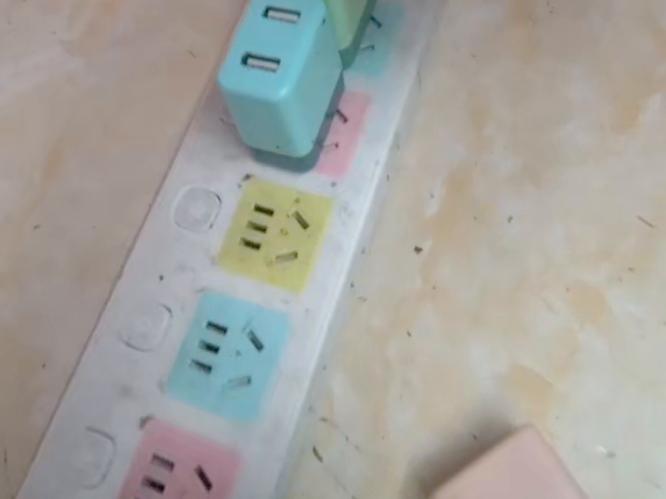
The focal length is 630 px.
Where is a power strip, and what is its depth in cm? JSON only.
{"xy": [169, 442], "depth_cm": 19.7}
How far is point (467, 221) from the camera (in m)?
0.246
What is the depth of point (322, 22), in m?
0.200
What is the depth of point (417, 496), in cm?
21.1
